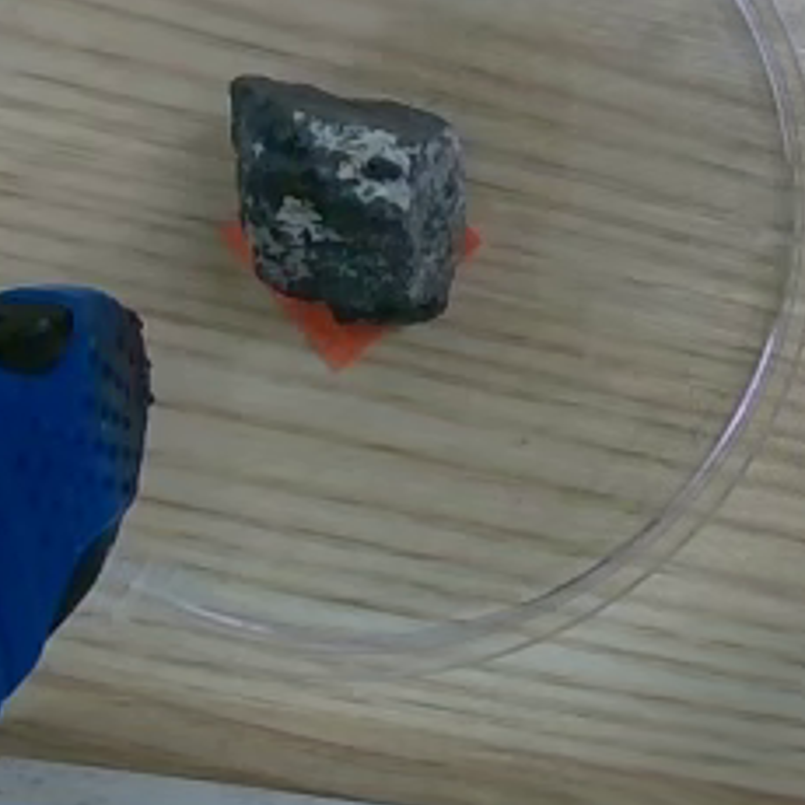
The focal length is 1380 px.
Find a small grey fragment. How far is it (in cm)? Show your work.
Location: (348, 183)
Edges: (239, 201), (463, 201)
Apparent size = 463 − 239 = 224 px
True size ≈ 2.1 cm
Depth = focal length × true size / apparent size = 1380 × 2.1 / 224 = 12.9 cm
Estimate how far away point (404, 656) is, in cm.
15.2
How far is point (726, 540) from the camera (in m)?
0.154
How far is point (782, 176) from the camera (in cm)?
14.8
